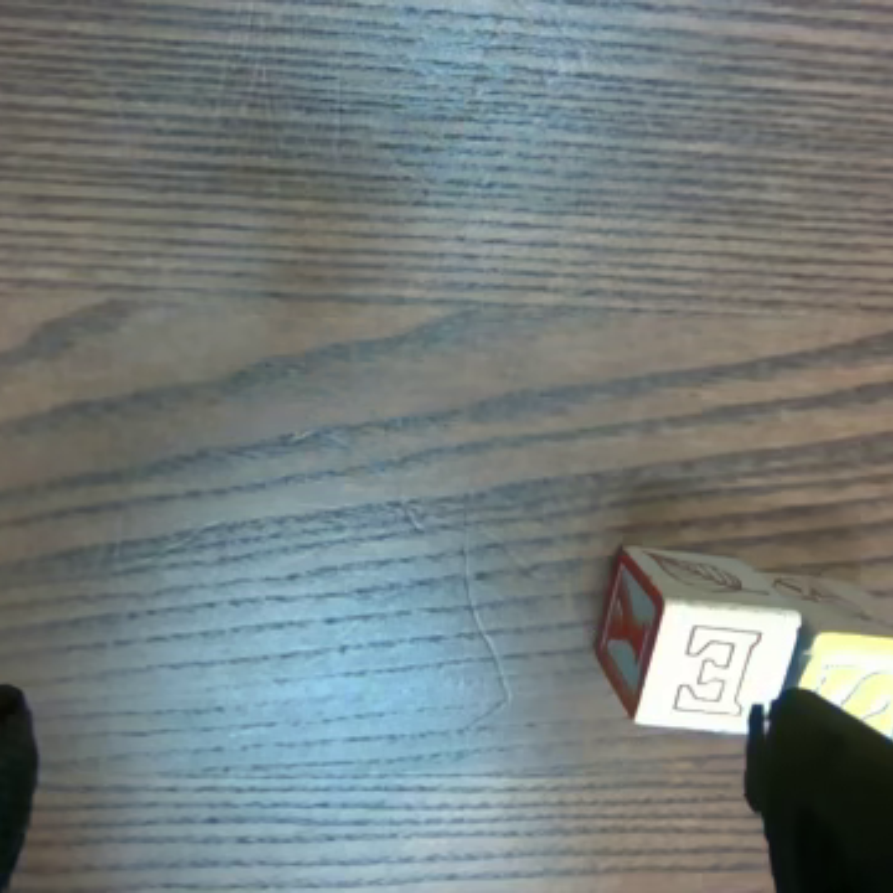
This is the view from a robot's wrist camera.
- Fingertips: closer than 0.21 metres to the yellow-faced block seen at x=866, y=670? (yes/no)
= Yes.
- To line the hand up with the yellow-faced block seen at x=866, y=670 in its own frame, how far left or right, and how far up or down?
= Right by 0.103 metres, down by 0.046 metres.
